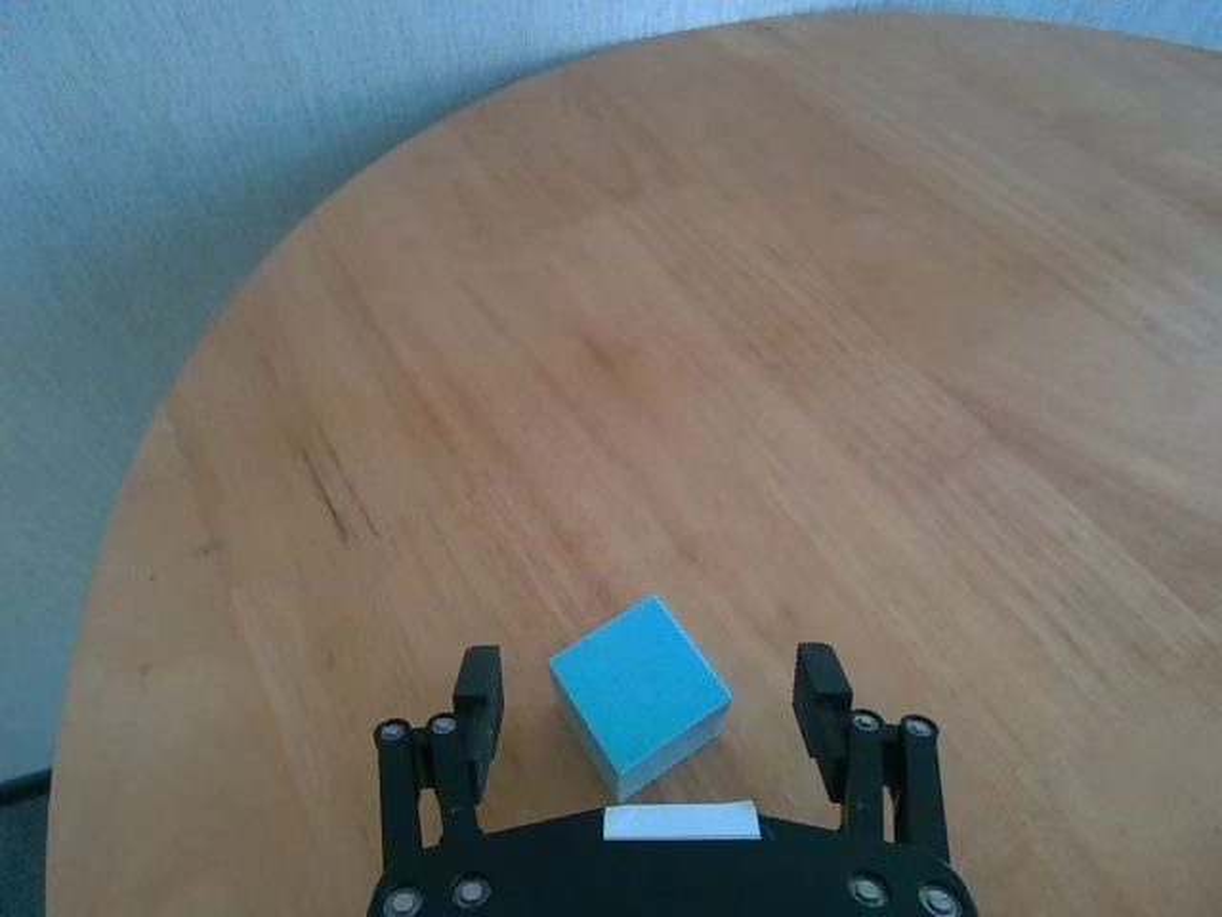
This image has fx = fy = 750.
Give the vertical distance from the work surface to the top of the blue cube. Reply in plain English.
The top of the blue cube is 3.1 centimeters above the work surface.
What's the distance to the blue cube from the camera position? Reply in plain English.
From the lens, the blue cube is about 16.4 centimeters away.
